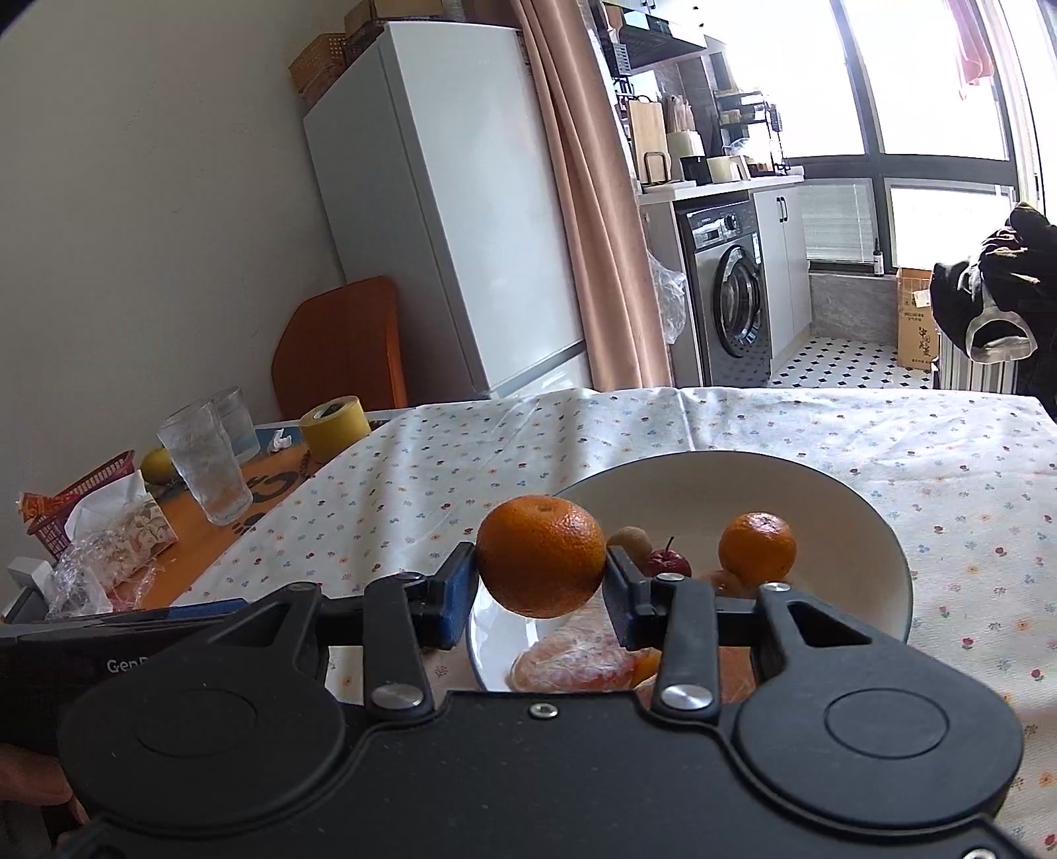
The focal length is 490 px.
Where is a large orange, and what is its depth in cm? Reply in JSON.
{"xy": [541, 547], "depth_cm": 12.1}
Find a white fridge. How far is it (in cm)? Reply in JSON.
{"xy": [427, 144], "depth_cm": 83.8}
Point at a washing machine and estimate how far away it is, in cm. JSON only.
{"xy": [725, 341], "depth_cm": 168.5}
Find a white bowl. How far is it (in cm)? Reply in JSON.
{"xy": [684, 496], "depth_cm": 28.1}
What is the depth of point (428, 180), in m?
0.86
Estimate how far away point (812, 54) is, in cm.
168.0
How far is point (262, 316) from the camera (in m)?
1.15
